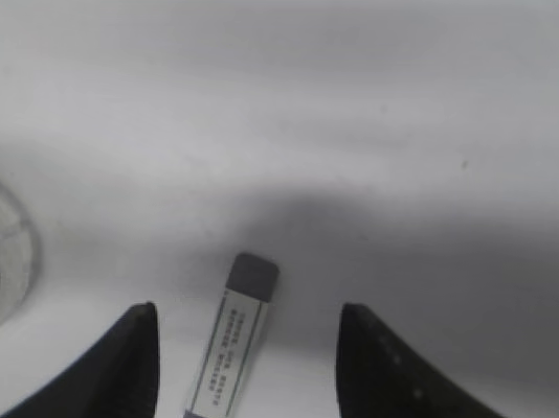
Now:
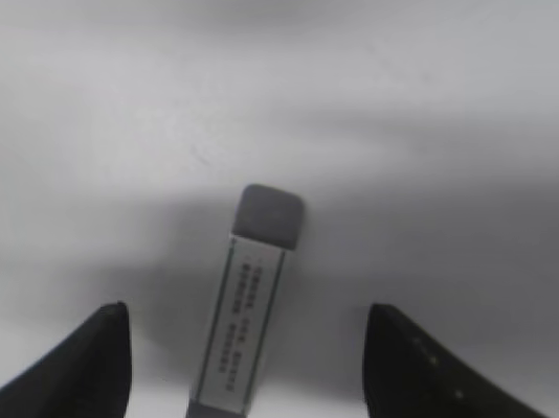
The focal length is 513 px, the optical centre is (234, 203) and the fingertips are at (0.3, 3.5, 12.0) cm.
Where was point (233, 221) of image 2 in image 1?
[227, 278]
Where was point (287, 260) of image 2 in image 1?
[263, 309]
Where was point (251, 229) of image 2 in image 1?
[239, 285]
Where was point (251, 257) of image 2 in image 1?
[238, 305]
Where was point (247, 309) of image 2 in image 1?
[233, 344]
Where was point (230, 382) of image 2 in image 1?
[217, 399]
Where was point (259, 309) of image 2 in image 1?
[241, 344]
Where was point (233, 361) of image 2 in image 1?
[220, 382]
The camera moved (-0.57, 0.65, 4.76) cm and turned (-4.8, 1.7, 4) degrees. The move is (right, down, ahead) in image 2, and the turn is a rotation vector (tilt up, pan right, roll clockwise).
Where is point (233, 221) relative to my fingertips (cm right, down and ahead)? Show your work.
Match in image 1: (227, 278)
Lens distortion: small
With the camera's turn undone = (227, 278) rotated by (4.8, -1.7, -4) degrees = (216, 235)
Shift in x = 216 - 233 = -17 px
Pixels from centre = 216 - 234 = -18 px
Depth = (focal length * move right - pixels from centre * move ahead) / shift = (513 * (-0.57) - (-18) * 4.76) / (-17) = (-292.41 - (-85.68)) / (-17) = -206.73 / (-17) = 12.2 cm
Right of the camera = (x - centre x) * depth / focal length = (233 - 234) * 12.2 / 513 = 0.0 cm
Down from the camera = (y - centre y) * depth / focal length = (221 - 203) * 12.2 / 513 = 0.4 cm
From the fingertips = (right, down, depth) - fingertips = (0.0, 0.4, 12.2) - (0.3, 3.5, 12.0) = (-0.3, -3.1, 0.2) cm
Would the fingertips close on that exact spot? no
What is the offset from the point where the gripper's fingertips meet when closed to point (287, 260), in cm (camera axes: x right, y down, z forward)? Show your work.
Match in image 1: (263, 309)
Lens distortion: small
With the camera's turn undone = (263, 309) rotated by (4.8, -1.7, -4) degrees = (253, 263)
Shift in x = 253 - 287 = -34 px
Pixels from centre = 253 - 234 = 19 px
Depth = (focal length * move right - pixels from centre * move ahead) / shift = (513 * (-0.57) - 19 * 4.76) / (-34) = (-292.41 - 90.44) / (-34) = -382.85 / (-34) = 11.3 cm
Right of the camera = (x - centre x) * depth / focal length = (287 - 234) * 11.3 / 513 = 1.2 cm
Down from the camera = (y - centre y) * depth / focal length = (260 - 203) * 11.3 / 513 = 1.3 cm
From the fingertips = (right, down, depth) - fingertips = (1.2, 1.3, 11.3) - (0.3, 3.5, 12.0) = (0.9, -2.2, -0.7) cm
Would the fingertips close on that exact spot? no
